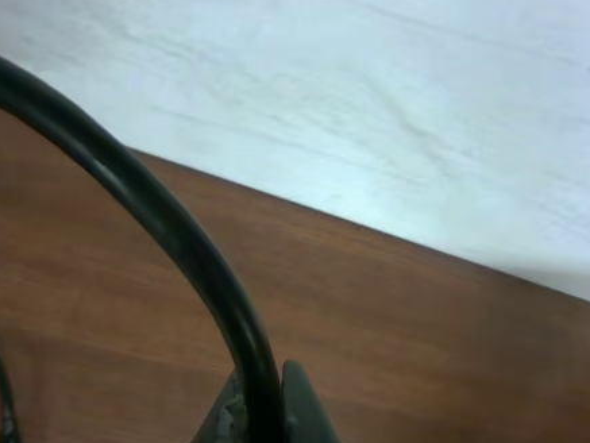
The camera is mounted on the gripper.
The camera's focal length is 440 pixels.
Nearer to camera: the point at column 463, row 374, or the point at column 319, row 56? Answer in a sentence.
The point at column 319, row 56 is closer.
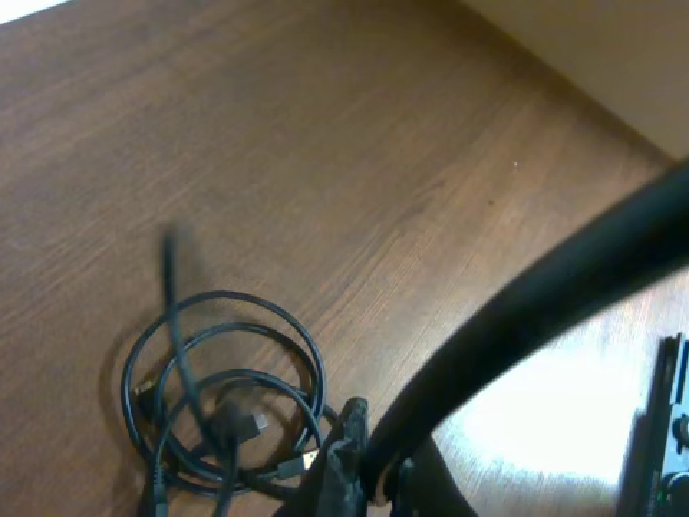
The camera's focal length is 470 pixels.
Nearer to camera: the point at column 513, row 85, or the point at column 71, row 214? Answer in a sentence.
The point at column 71, row 214 is closer.
